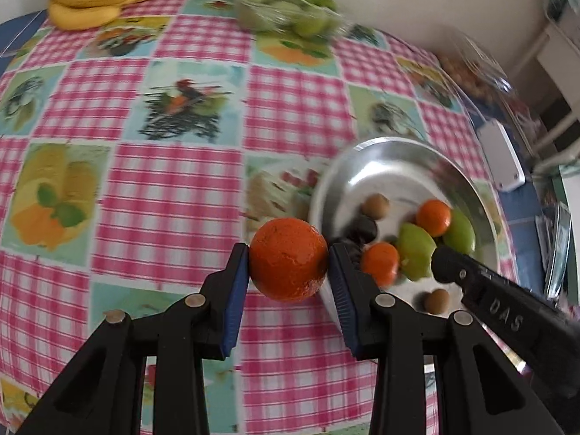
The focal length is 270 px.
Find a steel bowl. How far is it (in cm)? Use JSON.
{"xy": [402, 169], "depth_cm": 27.6}
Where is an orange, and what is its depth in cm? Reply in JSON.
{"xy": [286, 249], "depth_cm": 10.4}
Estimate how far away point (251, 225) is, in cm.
21.6
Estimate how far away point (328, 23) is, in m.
0.329
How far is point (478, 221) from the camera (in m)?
0.253
